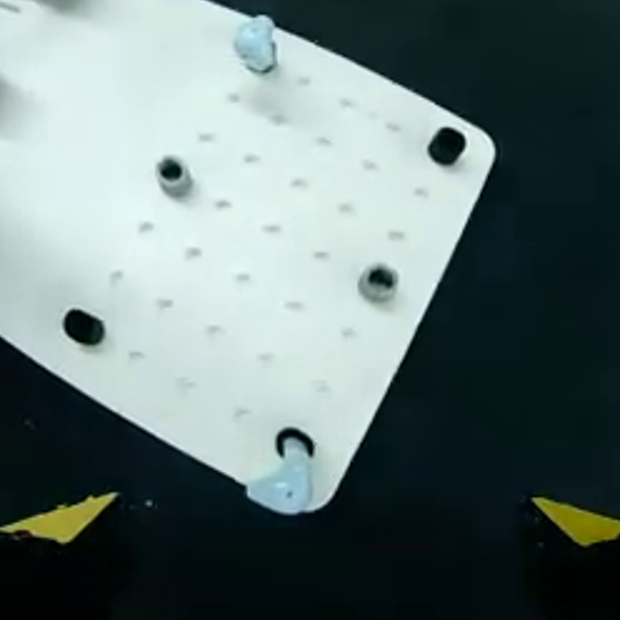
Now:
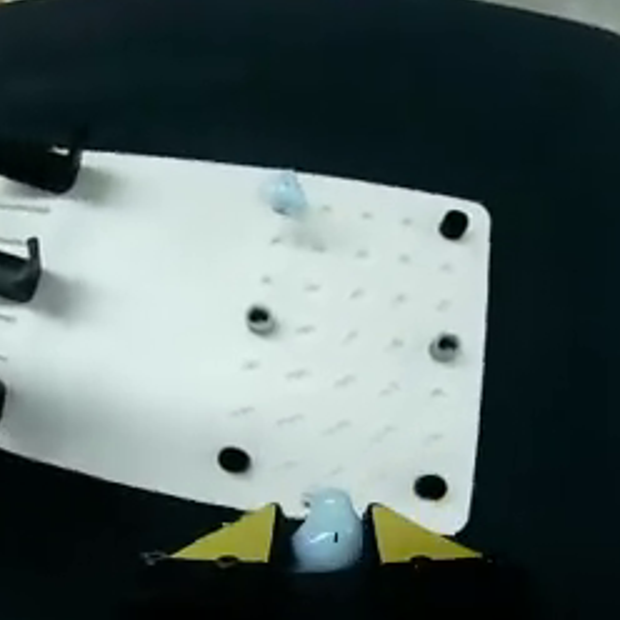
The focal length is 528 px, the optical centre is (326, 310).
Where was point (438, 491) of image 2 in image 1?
[302, 453]
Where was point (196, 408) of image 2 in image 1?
[68, 256]
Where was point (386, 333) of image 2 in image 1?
[314, 241]
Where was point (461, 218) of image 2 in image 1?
[458, 142]
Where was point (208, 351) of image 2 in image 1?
[108, 196]
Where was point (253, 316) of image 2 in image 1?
[166, 169]
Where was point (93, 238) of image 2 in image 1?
[50, 47]
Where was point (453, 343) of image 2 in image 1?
[389, 281]
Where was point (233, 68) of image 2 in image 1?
out of view
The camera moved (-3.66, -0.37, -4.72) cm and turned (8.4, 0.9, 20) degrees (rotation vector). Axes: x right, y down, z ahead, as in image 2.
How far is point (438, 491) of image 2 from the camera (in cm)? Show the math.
Same point in image 1: (302, 453)
Lens distortion: too large to triangulate
Estimated depth ≈ 20.8 cm
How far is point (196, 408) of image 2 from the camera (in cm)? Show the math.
Same point in image 1: (68, 256)
Lens distortion: too large to triangulate
Estimated depth ≈ 21.8 cm
